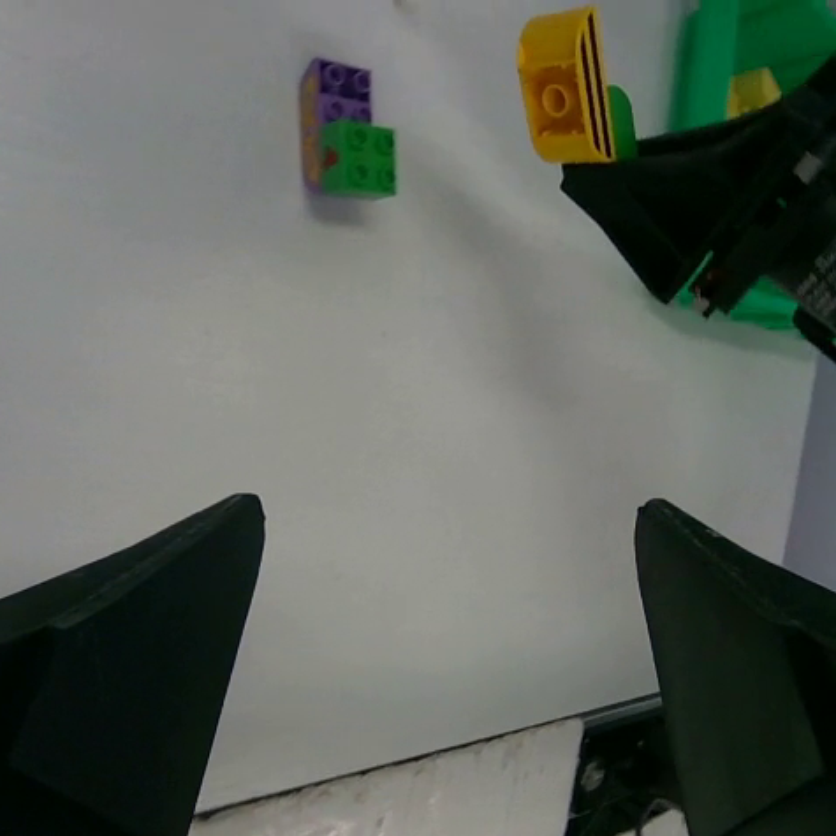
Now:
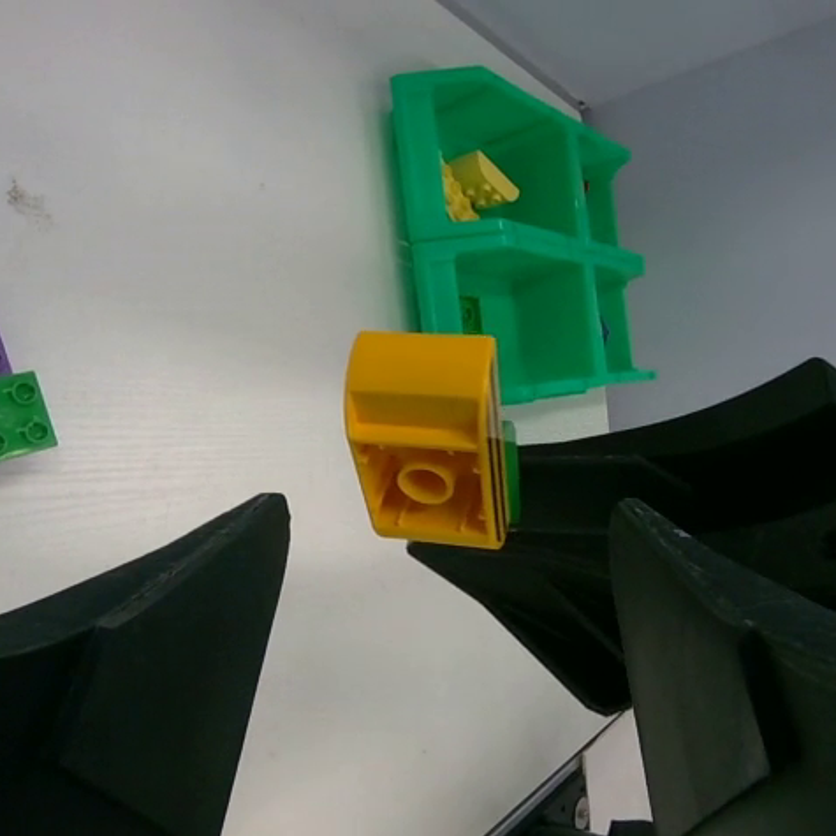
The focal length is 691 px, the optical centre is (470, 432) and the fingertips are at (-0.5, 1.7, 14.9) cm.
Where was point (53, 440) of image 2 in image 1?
[394, 190]
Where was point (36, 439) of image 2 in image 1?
[386, 182]
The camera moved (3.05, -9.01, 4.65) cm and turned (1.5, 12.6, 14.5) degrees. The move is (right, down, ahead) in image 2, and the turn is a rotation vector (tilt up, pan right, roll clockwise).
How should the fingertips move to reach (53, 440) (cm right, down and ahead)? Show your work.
Same point in image 1: (394, 190)
Lens distortion: small
Without the rotation = (394, 190) rotated by (-1.5, -12.6, -14.5) degrees = (176, 244)
Shift in y = 244 - 440 = -196 px
Pixels from centre = 244 - 432 = -188 px
Depth = (focal length * move down - pixels from centre * move ahead) / shift = (691 * (-9.01) - (-188) * 4.65) / (-196) = (-6225.91 - (-874.2)) / (-196) = -5351.71 / (-196) = 27.3 cm
Right of the camera ≈ -16.7 cm
Down from the camera ≈ 0.3 cm
Offset = (right, down, depth) - fingertips = (-16.7, 0.3, 27.3) - (-0.5, 1.7, 14.9) = (-16.2, -1.4, 12.4) cm
Between the fingers? no
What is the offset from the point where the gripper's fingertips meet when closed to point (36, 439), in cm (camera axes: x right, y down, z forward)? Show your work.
Same point in image 1: (386, 182)
Lens distortion: small
Without the rotation = (386, 182) rotated by (-1.5, -12.6, -14.5) degrees = (165, 237)
Shift in y = 237 - 439 = -202 px
Pixels from centre = 237 - 432 = -195 px
Depth = (focal length * move down - pixels from centre * move ahead) / shift = (691 * (-9.01) - (-195) * 4.65) / (-202) = (-6225.91 - (-906.75)) / (-202) = -5319.16 / (-202) = 26.3 cm
Right of the camera ≈ -16.8 cm
Down from the camera ≈ 0.2 cm
Offset = (right, down, depth) - fingertips = (-16.8, 0.2, 26.3) - (-0.5, 1.7, 14.9) = (-16.3, -1.5, 11.4) cm
Between the fingers? no
